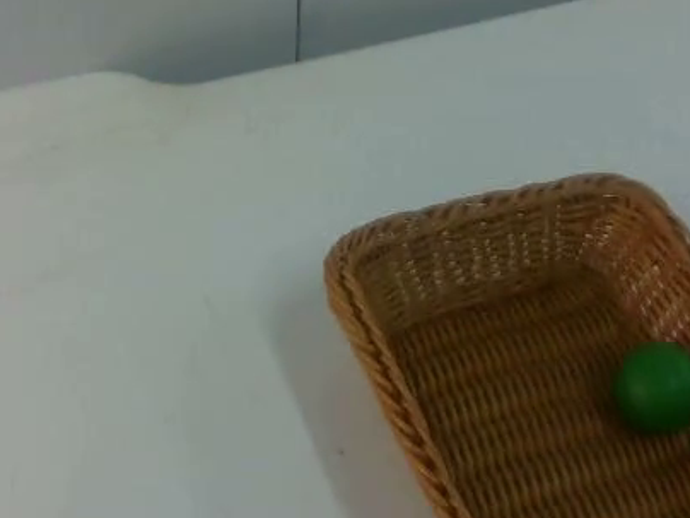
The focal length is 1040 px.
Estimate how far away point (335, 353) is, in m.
0.56
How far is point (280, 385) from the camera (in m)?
0.55
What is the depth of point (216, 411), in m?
0.53
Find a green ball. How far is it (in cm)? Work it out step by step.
Pixel: (660, 388)
Opposite edges: (660, 342), (660, 431)
Apparent size = 431 - 342 = 89 px
Real size ~ 4.4 cm
Distance from the camera = focal length * real size / apparent size = 1040 * 4.4 / 89 = 51.4 cm
